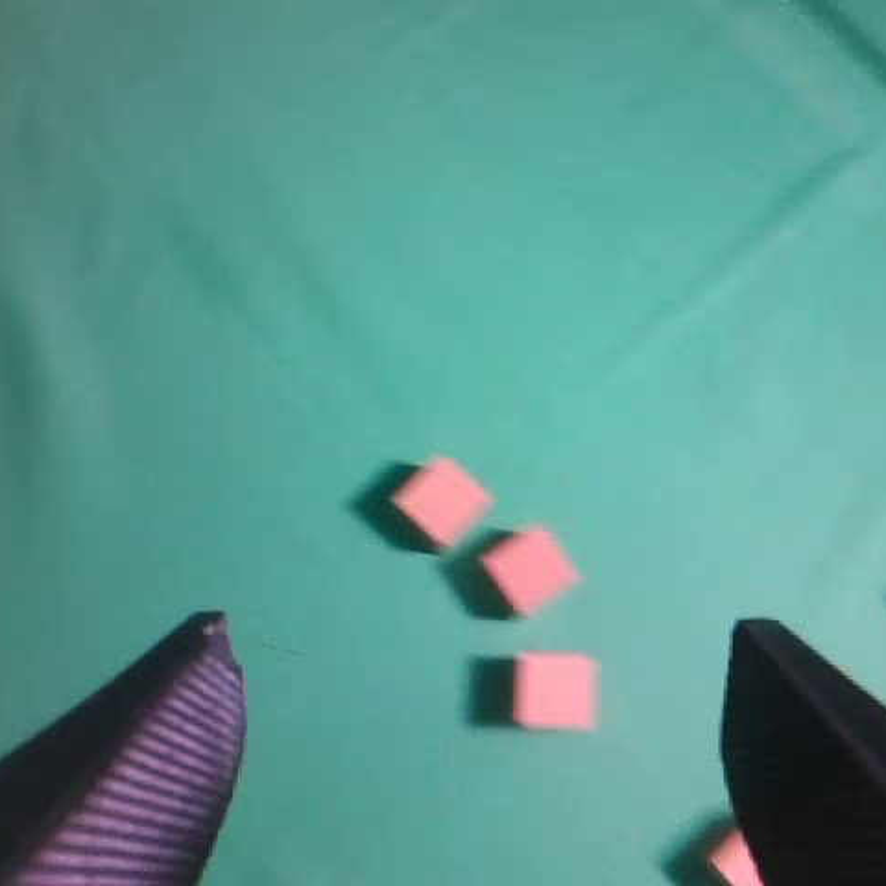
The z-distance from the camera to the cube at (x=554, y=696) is 38.6 cm.
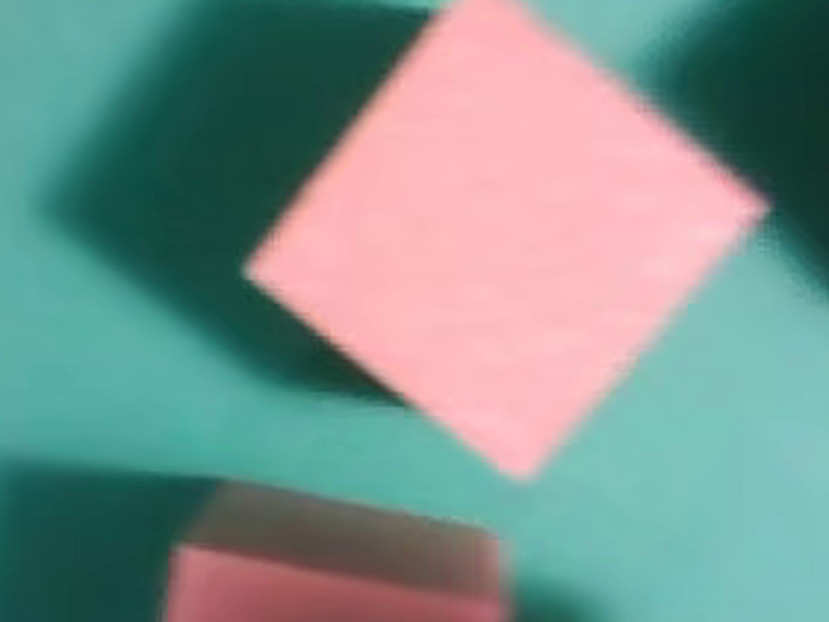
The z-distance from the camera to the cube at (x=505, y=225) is 12.0 cm.
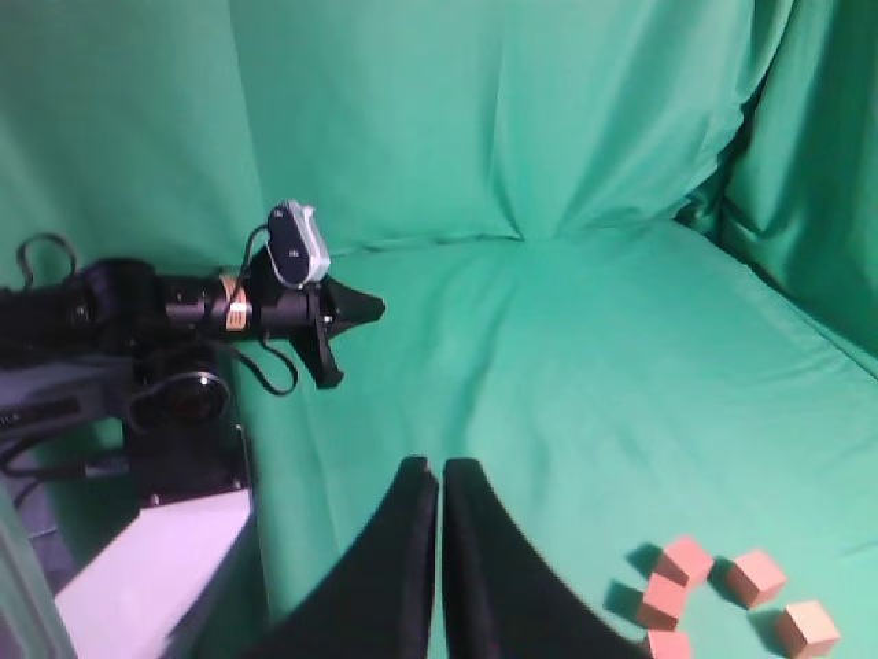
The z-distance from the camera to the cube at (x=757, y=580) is 54.7 cm.
